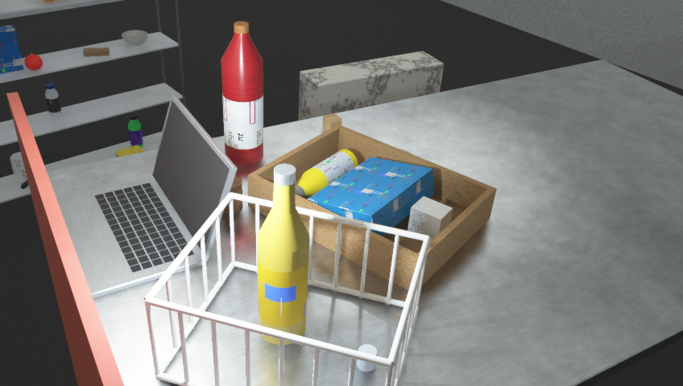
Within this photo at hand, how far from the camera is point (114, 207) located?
4.166 ft

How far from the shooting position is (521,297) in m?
1.14

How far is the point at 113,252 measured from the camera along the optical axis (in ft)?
3.79

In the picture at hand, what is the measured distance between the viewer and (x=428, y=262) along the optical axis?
44.60 inches

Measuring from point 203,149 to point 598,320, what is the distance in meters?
0.76

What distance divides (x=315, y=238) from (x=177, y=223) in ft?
0.87

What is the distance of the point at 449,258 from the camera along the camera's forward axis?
3.994ft

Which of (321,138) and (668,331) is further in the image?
(321,138)

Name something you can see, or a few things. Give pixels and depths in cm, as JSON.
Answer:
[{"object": "cube", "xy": [331, 121], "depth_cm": 158.4}, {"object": "box", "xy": [377, 191], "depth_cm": 124.5}, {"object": "bottle", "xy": [242, 98], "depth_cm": 136.5}]

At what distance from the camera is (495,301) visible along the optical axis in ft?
3.70

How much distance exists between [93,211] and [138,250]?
160mm

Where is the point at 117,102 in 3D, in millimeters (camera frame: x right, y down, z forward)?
(-952, -386, 2748)

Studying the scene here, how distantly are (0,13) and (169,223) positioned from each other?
1441 millimetres

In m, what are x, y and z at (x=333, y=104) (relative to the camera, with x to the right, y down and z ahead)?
(-0.035, -0.362, 2.645)

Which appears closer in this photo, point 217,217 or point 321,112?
point 217,217

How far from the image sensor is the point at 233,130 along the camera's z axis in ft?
4.63

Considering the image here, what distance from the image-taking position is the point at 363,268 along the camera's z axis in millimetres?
1076
